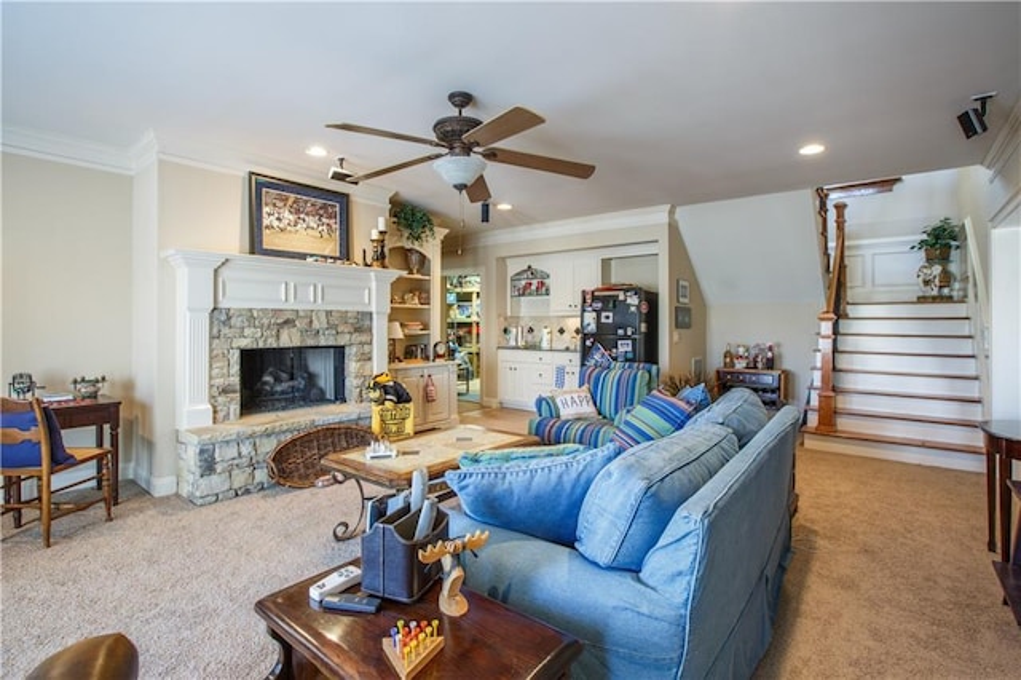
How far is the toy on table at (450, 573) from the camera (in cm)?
117.4
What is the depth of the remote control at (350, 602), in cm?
117.6
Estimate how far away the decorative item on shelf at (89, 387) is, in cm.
343.4
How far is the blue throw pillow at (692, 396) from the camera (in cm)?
297.5
